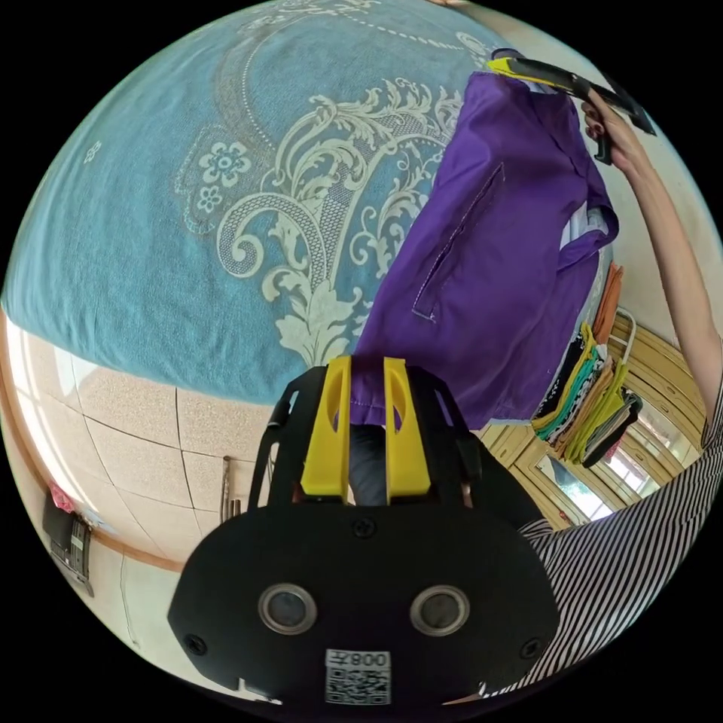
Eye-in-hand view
1. Estimate the real-world distance between the spot at pixel 187,414 and the spot at pixel 394,228. Answer in millimetres. Number only.
918
2. Seen from the camera, which is farther off, the spot at pixel 344,252 or the spot at pixel 471,540?
spot at pixel 344,252
3. Estimate the depth separation of the spot at pixel 394,228 relative to the spot at pixel 309,191. Answer in millimetres. Number only.
35
4. Give the depth of the spot at pixel 306,307 relative to the camera. Answer in millimetres. Number only.
153
5. Tell me if the spot at pixel 291,219 is nearer to the camera than 70 millimeters. True or false?
false
6. i need the depth for the spot at pixel 187,414
Answer in millimetres. Number only.
646
